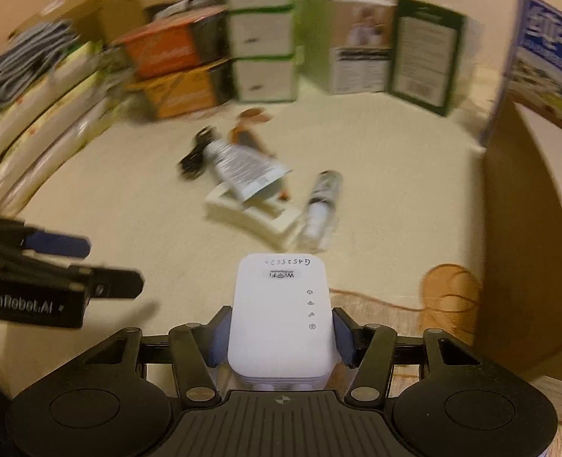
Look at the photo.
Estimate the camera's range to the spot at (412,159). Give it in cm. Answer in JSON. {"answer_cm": 32.1}
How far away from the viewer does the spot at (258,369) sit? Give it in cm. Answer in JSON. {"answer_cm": 10.9}
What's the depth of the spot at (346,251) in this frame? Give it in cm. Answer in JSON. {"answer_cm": 23.0}
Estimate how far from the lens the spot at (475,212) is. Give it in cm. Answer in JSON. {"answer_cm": 25.8}
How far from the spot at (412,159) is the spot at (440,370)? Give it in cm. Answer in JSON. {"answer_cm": 31.6}
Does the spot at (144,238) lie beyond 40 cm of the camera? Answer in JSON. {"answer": false}
